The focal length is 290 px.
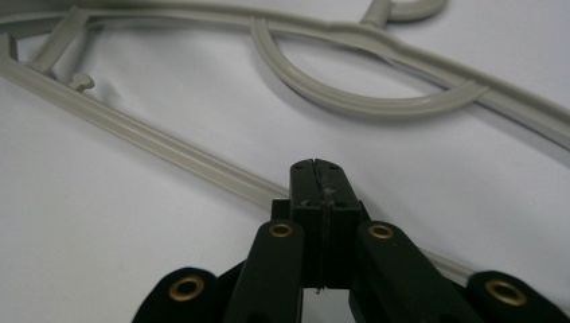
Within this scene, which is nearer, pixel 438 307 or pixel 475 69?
pixel 438 307

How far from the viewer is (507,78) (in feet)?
0.50

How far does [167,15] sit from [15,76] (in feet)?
0.30

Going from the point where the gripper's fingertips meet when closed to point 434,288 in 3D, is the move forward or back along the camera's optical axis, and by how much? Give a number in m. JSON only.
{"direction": "back", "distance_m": 0.062}

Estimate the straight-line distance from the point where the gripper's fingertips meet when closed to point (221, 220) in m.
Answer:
0.04

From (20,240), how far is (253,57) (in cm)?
14.5

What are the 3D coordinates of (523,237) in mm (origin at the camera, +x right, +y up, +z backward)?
(97, -31, -117)

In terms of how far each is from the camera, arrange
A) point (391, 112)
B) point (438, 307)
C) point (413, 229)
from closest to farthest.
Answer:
point (438, 307) < point (413, 229) < point (391, 112)

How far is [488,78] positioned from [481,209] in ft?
0.23

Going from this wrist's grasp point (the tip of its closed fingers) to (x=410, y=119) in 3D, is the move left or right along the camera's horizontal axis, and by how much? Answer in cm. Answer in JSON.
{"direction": "right", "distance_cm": 5.4}

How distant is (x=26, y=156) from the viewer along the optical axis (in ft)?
0.49

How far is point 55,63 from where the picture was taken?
177 millimetres

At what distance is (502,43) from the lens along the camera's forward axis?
164 millimetres

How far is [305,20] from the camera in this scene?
0.17 metres

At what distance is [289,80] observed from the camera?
15.5 centimetres

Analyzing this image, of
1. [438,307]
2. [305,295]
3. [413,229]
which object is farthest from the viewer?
[413,229]

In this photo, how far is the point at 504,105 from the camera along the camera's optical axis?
141mm

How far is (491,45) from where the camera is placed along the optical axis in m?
0.16

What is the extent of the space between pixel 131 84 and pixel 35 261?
0.326 feet

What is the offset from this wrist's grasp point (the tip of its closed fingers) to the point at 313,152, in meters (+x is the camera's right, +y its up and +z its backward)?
(0.005, 0.011, -0.029)

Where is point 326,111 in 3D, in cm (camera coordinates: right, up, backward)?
(2.1, 2.6, -15.1)

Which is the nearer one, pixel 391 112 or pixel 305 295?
pixel 305 295

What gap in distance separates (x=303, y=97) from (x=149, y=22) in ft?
0.38

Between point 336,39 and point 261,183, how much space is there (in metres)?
0.10

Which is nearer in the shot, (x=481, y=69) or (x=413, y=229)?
(x=413, y=229)

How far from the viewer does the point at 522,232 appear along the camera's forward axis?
11.8 centimetres

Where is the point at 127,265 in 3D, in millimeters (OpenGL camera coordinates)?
(-67, -44, -123)
